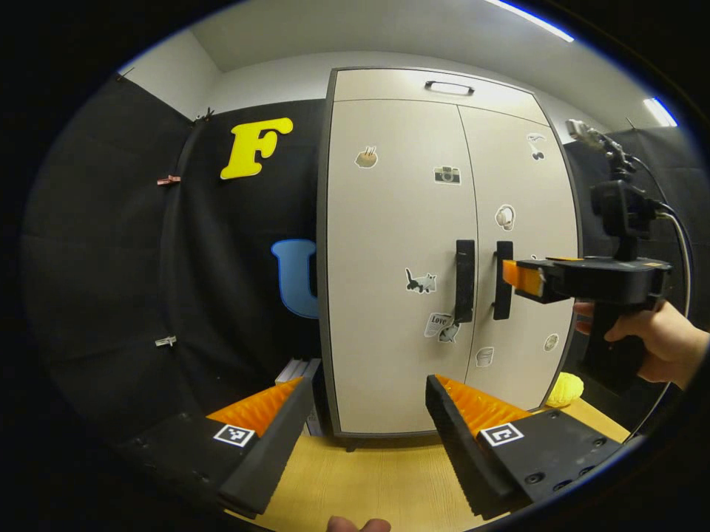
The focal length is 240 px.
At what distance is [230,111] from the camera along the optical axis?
2.523 feet

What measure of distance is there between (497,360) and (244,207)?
92.6 cm

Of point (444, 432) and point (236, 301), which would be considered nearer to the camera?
point (444, 432)

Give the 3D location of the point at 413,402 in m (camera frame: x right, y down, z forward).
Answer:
(0.116, 0.321, 0.404)

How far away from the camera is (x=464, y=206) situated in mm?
369

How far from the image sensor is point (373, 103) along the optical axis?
37.6cm

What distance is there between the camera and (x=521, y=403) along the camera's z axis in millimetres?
372

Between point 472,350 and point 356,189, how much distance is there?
39.4cm

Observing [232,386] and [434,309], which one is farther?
[232,386]

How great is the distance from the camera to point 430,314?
0.38 meters

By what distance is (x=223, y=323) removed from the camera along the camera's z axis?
799mm

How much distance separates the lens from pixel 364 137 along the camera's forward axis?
379 mm

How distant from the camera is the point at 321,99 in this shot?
78.3cm

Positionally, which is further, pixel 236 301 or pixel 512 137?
pixel 236 301

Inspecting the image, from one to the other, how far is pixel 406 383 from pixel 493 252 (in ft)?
1.07

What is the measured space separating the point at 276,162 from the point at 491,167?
0.73 metres

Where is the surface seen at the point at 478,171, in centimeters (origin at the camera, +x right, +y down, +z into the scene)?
(22.7, -20.1, 36.4)

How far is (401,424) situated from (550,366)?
0.38m

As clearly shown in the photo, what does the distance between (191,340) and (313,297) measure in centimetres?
58.5

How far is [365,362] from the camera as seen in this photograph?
401 millimetres

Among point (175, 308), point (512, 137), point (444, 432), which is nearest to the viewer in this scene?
point (444, 432)

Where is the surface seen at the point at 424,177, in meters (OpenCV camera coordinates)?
(0.120, -0.176, 0.373)

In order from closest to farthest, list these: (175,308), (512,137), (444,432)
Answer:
(444,432) → (512,137) → (175,308)
